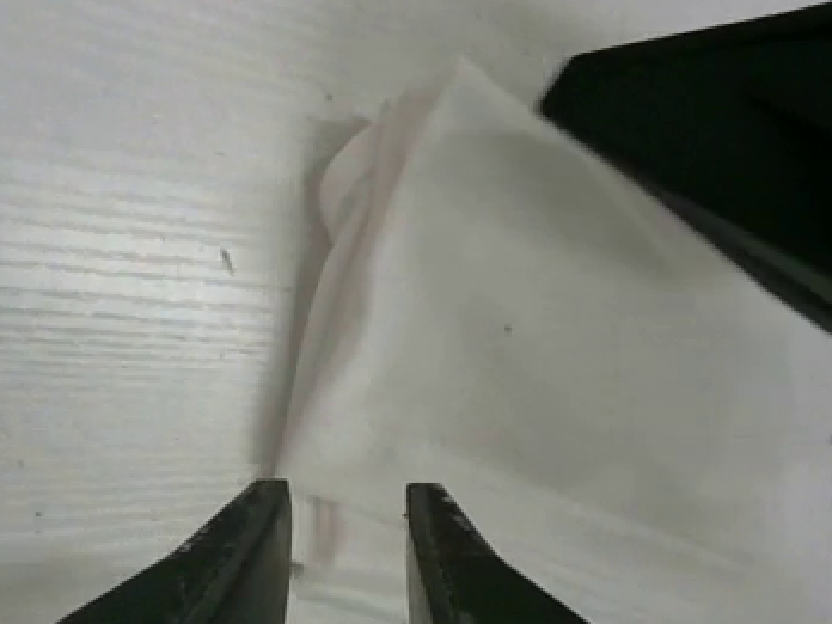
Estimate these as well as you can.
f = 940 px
Right now, the clothes at (558, 364) is 13.1 cm from the gripper tips.
